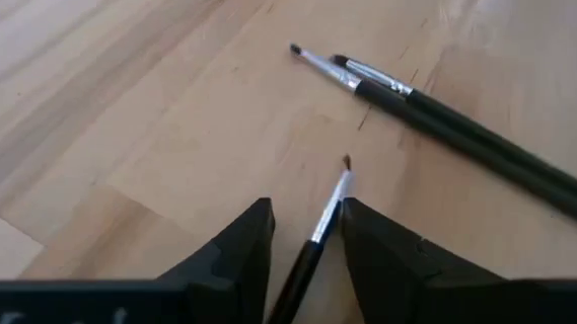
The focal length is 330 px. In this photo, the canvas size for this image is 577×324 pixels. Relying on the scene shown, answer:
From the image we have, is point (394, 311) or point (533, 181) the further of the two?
point (533, 181)

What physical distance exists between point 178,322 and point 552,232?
111 millimetres

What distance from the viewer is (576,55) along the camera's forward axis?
0.409ft

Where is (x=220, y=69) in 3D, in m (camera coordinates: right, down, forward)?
(-0.023, -0.031, 0.108)

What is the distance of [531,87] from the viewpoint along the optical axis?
117 millimetres

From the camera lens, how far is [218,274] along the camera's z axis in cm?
6.0

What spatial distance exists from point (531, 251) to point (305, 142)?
0.07 meters

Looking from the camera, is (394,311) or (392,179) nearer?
(394,311)

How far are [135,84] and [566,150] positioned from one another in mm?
143

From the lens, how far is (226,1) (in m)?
0.12

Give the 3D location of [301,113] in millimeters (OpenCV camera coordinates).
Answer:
(4, -16, 107)

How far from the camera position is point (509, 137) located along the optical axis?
0.11 meters

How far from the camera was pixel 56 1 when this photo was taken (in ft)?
0.40

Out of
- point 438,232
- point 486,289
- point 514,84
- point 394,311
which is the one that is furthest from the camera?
point 514,84

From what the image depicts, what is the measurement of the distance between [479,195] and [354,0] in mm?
86

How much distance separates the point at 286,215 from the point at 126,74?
2.85 inches

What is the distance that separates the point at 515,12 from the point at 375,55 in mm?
63

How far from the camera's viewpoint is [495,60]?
12.2 centimetres

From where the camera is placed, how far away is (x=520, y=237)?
9.9cm

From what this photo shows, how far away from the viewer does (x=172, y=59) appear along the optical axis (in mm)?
109

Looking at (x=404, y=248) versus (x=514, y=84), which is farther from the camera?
(x=514, y=84)

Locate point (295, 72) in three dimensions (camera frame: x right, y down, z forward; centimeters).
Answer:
(0.2, -3.1, 11.3)

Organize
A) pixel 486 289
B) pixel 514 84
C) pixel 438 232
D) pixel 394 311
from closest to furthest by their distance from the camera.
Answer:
1. pixel 486 289
2. pixel 394 311
3. pixel 438 232
4. pixel 514 84
